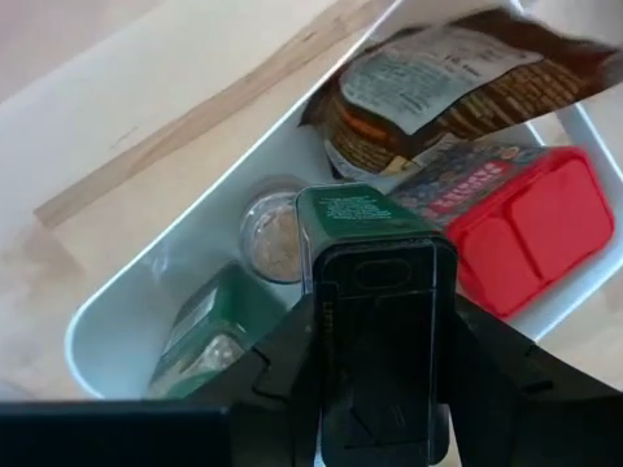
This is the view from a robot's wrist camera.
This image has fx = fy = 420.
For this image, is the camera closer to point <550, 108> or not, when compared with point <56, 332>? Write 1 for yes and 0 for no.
1
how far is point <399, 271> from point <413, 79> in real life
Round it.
9 cm
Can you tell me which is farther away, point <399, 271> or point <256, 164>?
point <256, 164>
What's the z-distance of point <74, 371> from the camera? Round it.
23 cm
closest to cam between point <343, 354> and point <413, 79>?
point <343, 354>
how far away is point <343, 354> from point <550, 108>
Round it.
12 cm
